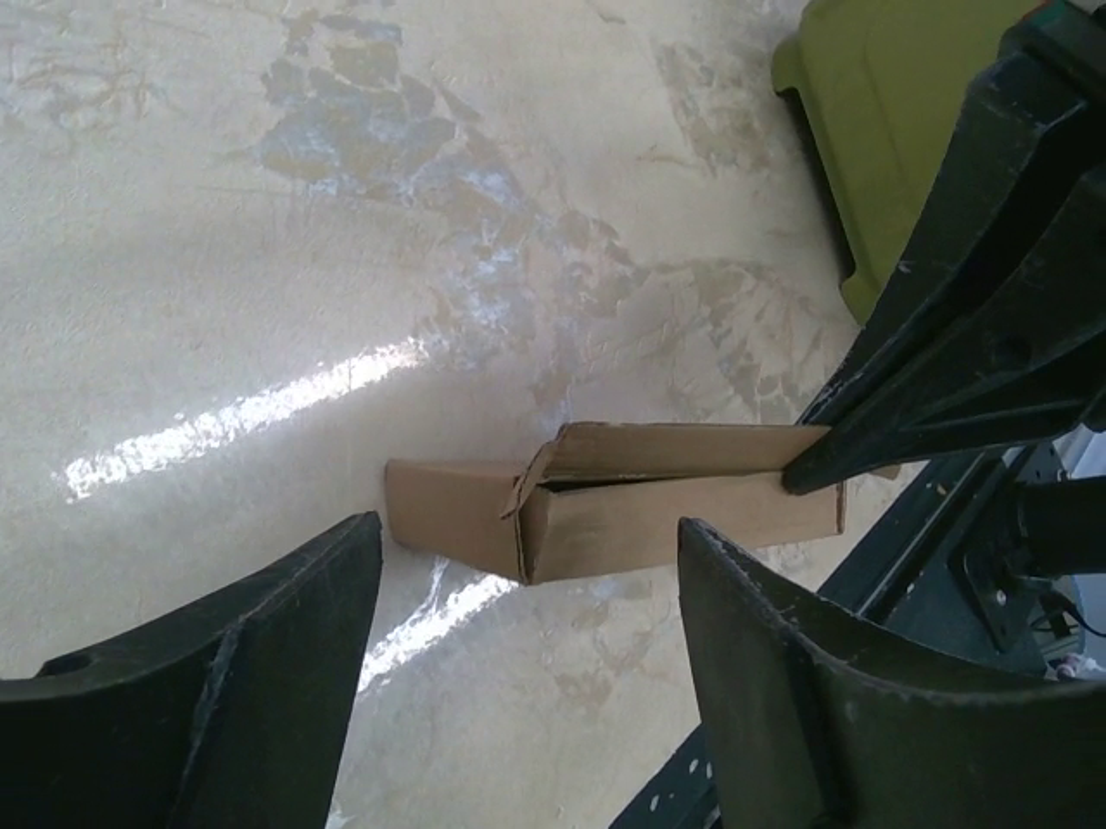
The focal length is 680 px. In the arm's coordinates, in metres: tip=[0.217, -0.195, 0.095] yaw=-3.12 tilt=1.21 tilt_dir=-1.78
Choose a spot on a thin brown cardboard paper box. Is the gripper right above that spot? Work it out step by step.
Thin brown cardboard paper box: pixel (593, 508)
Where the gripper would land: (498, 537)
Gap right in the image: about 0.019 m
Gap up in the image: about 0.008 m
Image right, in the arm's axes = (cos(yaw), sin(yaw)) = (cos(-3.12), sin(-3.12)) = (-1.000, -0.022)
Image up, in the arm's axes = (-sin(yaw), cos(yaw)) = (0.022, -1.000)
Move = gap right * image right + gap up * image up = 0.019 * (-1.000, -0.022) + 0.008 * (0.022, -1.000) = (-0.019, -0.008) m
Target = tip + move = (0.217, -0.195) + (-0.019, -0.008) = (0.198, -0.203) m
Distance to move = sqrt((-0.019)^2 + (-0.008)^2) = 0.021 m
Lined up (within 0.02 m)? 0.021 >= 0.02, so no
